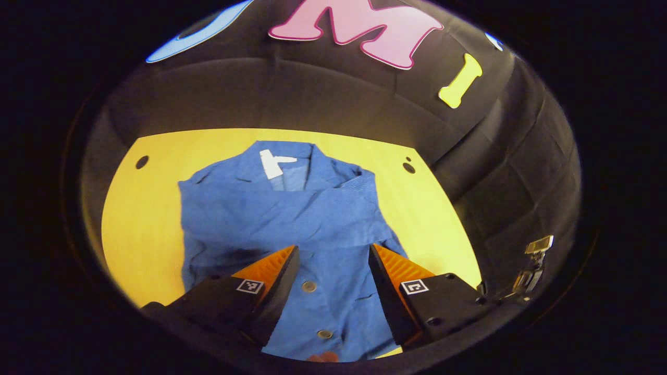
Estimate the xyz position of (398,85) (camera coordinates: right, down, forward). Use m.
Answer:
(0.176, -0.329, 0.341)

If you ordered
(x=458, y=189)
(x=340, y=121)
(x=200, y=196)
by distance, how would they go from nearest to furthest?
(x=200, y=196), (x=340, y=121), (x=458, y=189)

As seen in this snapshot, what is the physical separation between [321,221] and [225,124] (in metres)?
0.42

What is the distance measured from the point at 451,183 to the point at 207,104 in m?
0.99

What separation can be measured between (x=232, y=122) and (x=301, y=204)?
35.8 cm

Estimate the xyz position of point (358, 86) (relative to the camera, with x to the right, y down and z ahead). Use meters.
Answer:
(0.063, -0.301, 0.335)

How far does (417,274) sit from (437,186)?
55.3 cm

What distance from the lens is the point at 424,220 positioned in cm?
38.9

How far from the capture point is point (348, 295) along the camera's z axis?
22.3 centimetres

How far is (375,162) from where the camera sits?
0.49m

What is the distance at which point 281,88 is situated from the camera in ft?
1.02

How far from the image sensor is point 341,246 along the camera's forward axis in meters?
0.27

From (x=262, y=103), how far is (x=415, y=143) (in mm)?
554

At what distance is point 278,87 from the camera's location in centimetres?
30.9

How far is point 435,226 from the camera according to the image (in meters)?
0.39

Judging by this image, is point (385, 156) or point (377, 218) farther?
point (385, 156)

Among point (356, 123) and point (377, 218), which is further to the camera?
point (356, 123)

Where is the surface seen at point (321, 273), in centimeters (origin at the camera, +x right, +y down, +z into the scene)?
(-2.0, 15.1, 24.5)

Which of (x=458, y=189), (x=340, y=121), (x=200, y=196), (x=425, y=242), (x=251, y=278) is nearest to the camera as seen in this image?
(x=251, y=278)

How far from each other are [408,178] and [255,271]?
503 millimetres

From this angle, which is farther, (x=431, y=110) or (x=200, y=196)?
(x=431, y=110)

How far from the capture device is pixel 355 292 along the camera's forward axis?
22.7 centimetres

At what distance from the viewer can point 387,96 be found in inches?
14.93
